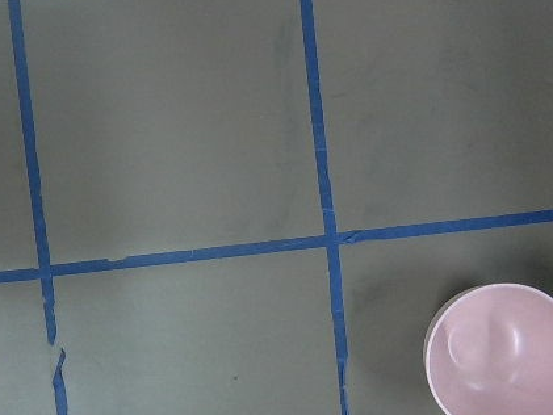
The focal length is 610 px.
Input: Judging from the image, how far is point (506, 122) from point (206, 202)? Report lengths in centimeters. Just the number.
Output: 25.5
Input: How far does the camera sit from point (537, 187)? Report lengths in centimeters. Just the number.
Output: 51.7
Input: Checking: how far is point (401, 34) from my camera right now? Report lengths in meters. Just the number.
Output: 0.507
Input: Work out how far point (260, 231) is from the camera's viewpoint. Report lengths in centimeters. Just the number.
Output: 50.8
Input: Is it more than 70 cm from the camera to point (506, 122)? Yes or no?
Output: no
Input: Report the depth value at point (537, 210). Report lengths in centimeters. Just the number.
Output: 51.8
